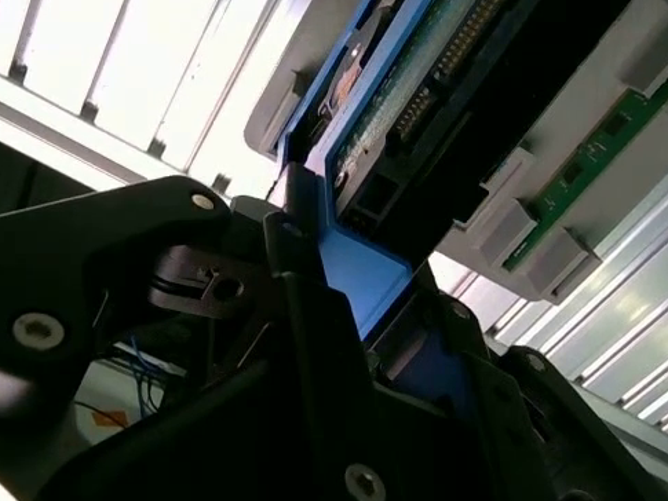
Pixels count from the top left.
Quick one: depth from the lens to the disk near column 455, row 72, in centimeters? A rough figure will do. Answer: 11 cm
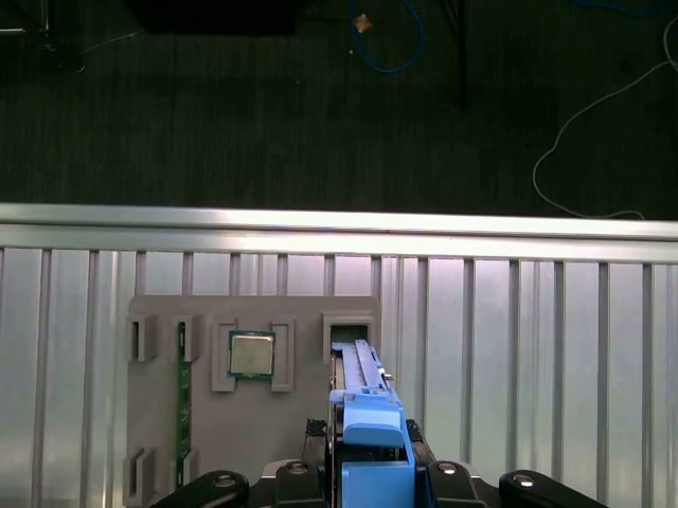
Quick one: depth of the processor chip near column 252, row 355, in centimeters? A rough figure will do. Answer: 33 cm
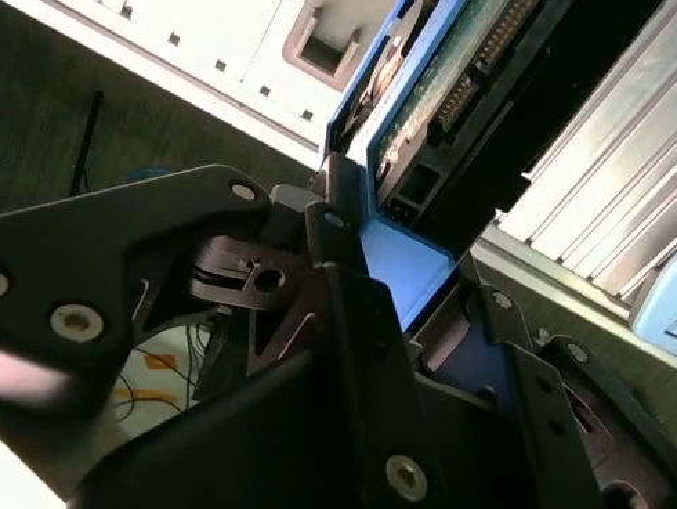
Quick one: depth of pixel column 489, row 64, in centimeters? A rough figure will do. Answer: 11 cm
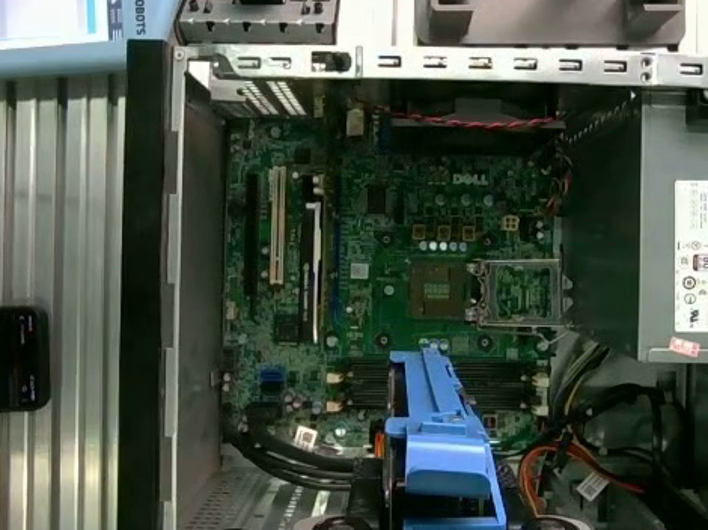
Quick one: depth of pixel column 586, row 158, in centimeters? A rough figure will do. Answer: 38 cm
